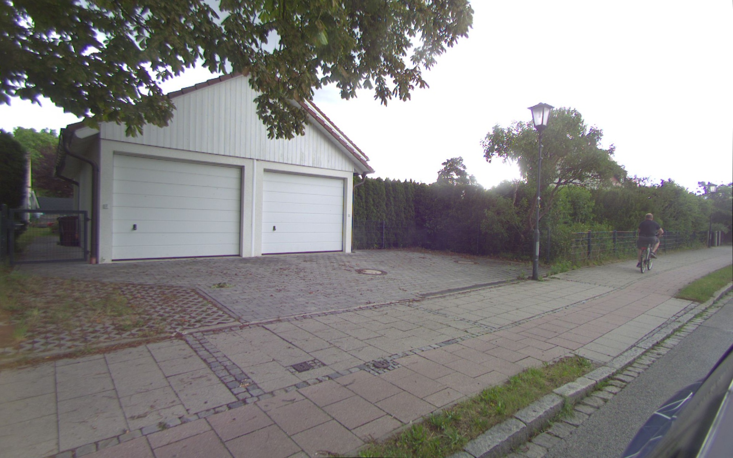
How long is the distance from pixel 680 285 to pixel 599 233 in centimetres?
593

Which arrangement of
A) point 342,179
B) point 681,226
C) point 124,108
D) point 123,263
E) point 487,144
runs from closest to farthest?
point 124,108 → point 123,263 → point 342,179 → point 487,144 → point 681,226

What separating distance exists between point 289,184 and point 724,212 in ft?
123

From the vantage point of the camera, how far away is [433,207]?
15.7 meters

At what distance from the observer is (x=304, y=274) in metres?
7.90

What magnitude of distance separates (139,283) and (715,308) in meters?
10.2

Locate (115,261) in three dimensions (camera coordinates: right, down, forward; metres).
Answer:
(-5.24, 0.75, 8.06)

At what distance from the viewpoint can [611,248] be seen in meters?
13.3

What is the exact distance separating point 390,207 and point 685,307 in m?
9.75

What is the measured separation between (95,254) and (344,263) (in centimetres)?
542

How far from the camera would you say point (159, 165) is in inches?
341

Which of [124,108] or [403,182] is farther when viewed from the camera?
[403,182]

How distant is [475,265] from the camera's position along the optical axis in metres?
11.0

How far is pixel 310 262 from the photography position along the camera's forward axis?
31.4 ft

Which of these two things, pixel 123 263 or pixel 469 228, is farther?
pixel 469 228

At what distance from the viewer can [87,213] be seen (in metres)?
7.76

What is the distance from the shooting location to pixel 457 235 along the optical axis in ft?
48.5

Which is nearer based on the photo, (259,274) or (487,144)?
(259,274)

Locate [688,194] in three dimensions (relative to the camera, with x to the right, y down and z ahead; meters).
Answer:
(18.37, -1.65, 21.32)

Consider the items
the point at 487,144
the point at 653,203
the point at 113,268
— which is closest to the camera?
the point at 113,268

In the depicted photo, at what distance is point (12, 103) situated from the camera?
4.70m

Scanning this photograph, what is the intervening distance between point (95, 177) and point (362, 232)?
8493 millimetres

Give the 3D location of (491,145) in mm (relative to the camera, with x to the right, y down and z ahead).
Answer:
(4506, -2637, 13097)
